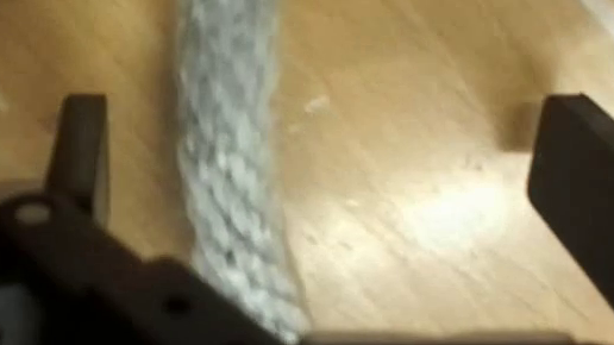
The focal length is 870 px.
Operator: I'm wondering how far the surface at (324, 56) is from the surface at (227, 77). (Unit: inches) Answer in JSON.
Robot: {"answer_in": 0.7}
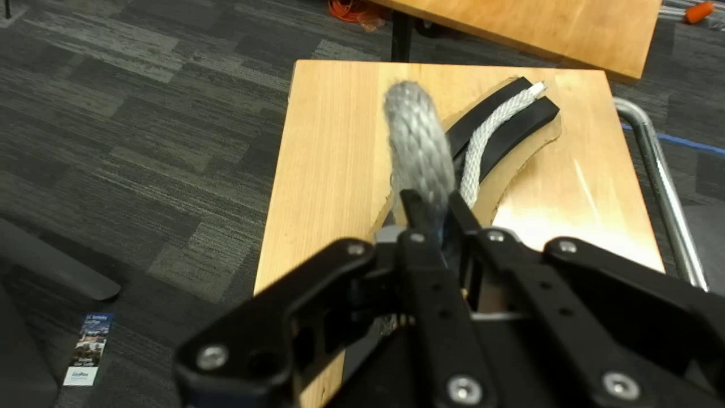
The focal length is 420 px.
Operator: I'm wondering how far the surface at (100, 368) is from the surface at (42, 156). (Unit: inches) Answer in JSON.
Robot: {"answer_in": 34.4}
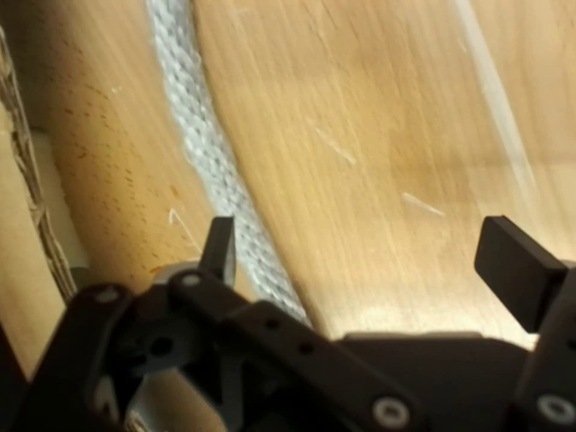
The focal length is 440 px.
Operator: I'm wondering how far the surface at (534, 237) is from the surface at (8, 191). (Unit: inches) Answer in JSON.
Robot: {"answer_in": 7.9}
